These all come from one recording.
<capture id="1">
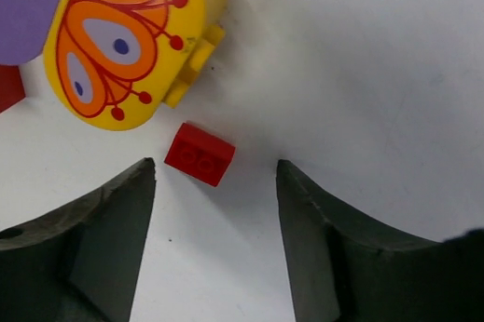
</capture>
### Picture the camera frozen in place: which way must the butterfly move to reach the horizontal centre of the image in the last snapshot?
right

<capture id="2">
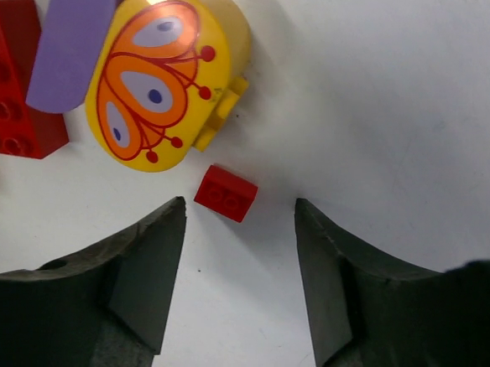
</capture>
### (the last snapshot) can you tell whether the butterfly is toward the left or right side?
left

